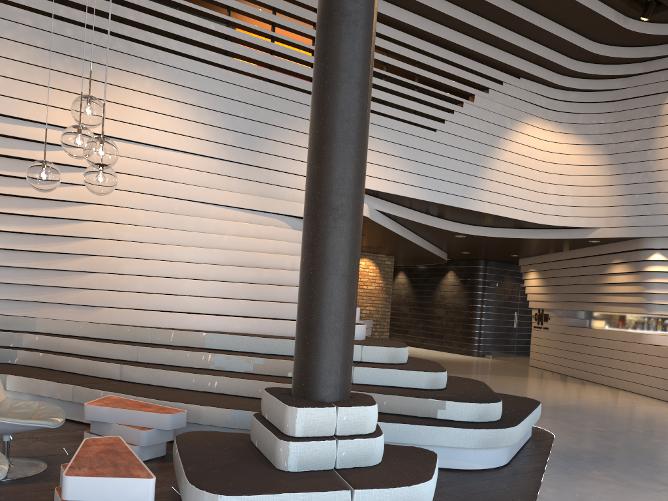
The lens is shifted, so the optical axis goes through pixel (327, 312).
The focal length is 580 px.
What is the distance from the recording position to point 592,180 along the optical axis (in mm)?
10006

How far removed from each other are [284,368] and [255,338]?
487mm

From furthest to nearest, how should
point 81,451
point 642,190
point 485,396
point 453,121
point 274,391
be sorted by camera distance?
point 642,190, point 453,121, point 485,396, point 274,391, point 81,451

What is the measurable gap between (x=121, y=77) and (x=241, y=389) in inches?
141

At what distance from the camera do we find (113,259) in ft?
20.1

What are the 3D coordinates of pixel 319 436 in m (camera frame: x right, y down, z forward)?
(-0.04, 0.71, 3.29)

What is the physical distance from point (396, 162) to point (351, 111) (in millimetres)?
4917

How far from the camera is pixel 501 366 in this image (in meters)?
13.6

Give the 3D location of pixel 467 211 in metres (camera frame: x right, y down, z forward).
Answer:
(2.25, -1.63, 9.23)

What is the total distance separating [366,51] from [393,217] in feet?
19.2

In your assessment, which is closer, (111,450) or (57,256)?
(111,450)

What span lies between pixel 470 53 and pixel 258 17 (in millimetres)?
3542

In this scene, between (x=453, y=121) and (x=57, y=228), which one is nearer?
(x=57, y=228)

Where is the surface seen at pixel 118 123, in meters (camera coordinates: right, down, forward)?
(-2.22, -2.01, 6.10)

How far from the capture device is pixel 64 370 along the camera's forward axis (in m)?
6.00

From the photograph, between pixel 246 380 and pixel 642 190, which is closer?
pixel 246 380

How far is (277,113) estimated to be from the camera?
7.12 meters

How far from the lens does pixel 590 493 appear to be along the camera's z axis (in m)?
4.33

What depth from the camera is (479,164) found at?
29.9 feet

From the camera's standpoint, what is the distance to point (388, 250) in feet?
42.9

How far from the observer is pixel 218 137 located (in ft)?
22.0

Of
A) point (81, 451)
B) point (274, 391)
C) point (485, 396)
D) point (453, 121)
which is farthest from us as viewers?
point (453, 121)

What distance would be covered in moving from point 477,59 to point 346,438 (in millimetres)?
7688
